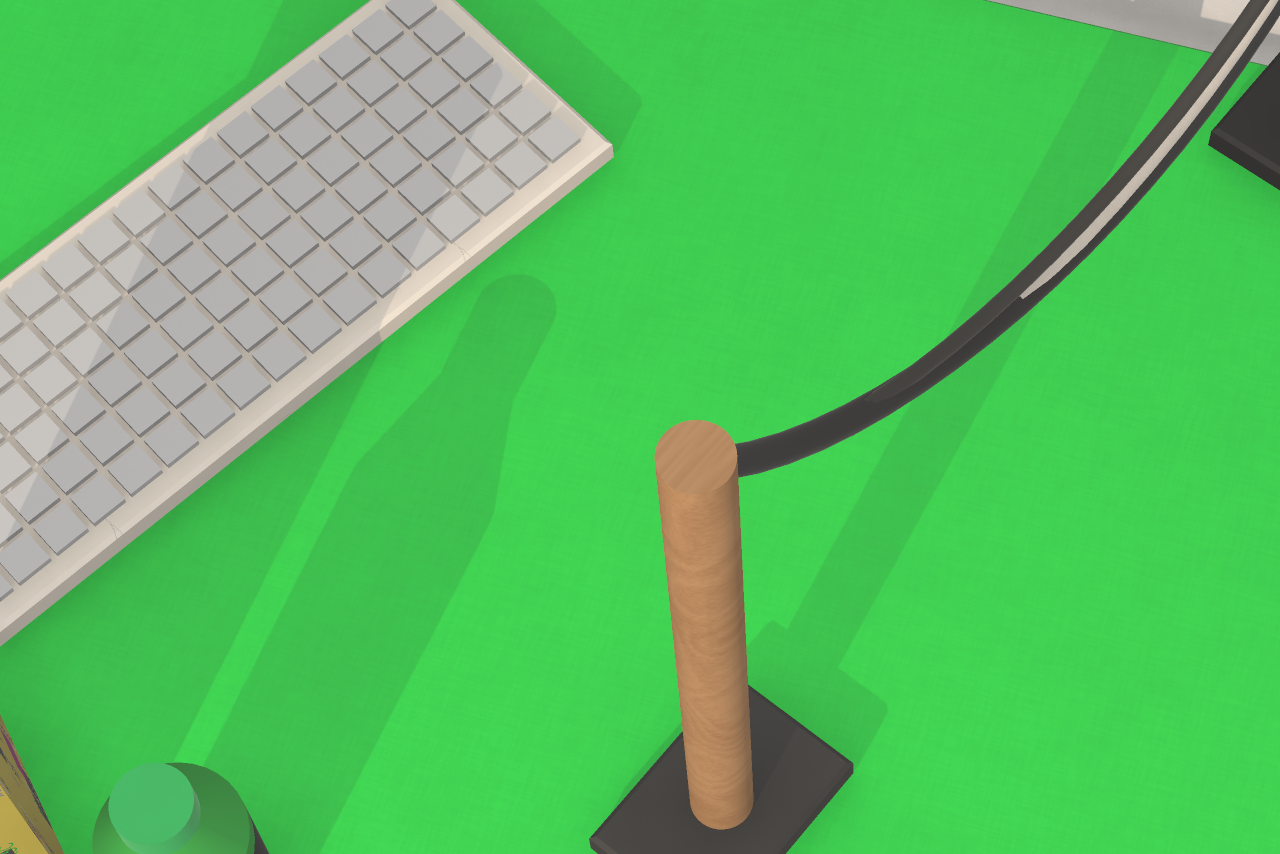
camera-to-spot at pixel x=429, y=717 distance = 117.7 centimeters
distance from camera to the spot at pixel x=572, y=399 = 123.7 centimeters
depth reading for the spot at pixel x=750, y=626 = 118.8 centimeters
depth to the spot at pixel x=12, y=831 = 104.7 centimeters
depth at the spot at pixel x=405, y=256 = 125.2 centimeters
